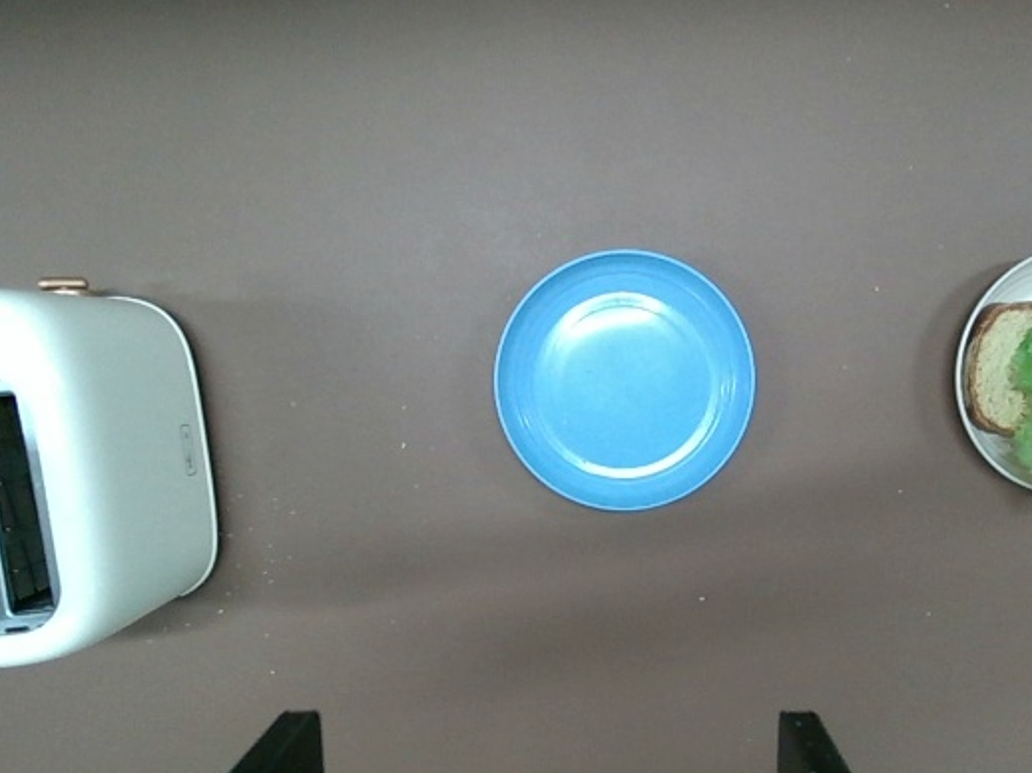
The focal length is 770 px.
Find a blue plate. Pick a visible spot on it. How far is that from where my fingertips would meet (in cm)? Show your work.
Where the fingertips would meet: pixel (553, 726), depth: about 16.4 cm
Blue plate: pixel (624, 371), depth: about 60.3 cm
Forward = object depth - fingertip depth = 60.3 - 16.4 = 43.9 cm
Right of the fingertips: about 2.8 cm
Down from the fingertips: about -11.1 cm
Straight-line distance = sqrt(forward^2 + right^2 + down^2) = sqrt(43.9^2 + 2.8^2 + (-11.1)^2) = 45.4 cm
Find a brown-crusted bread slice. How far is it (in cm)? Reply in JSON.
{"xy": [997, 405], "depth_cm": 60.6}
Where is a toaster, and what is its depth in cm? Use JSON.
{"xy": [88, 526], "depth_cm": 44.8}
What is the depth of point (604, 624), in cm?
63.3
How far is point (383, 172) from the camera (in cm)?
58.6
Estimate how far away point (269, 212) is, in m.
0.585
